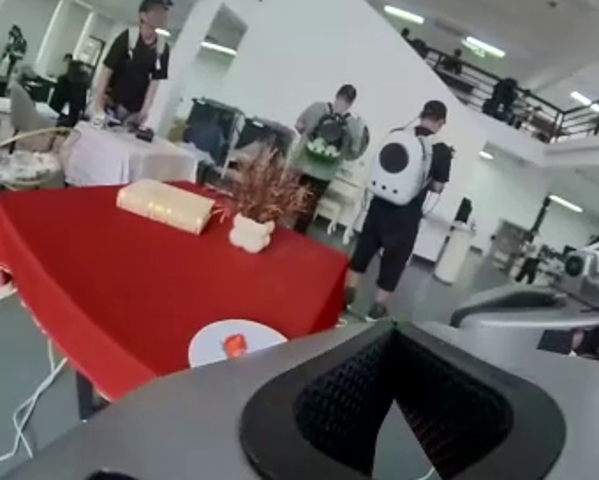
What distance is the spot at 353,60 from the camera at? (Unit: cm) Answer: The spot at 353,60 sits about 300.4 cm away.
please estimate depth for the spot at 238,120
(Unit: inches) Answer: About 121.6 in.
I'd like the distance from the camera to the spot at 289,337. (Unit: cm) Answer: It's roughly 47.9 cm from the lens.
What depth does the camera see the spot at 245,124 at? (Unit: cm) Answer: It's about 296.4 cm away.
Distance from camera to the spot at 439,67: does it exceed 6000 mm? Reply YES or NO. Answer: NO
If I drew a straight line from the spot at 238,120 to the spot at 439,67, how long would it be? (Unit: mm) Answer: That's roughly 3869 mm.
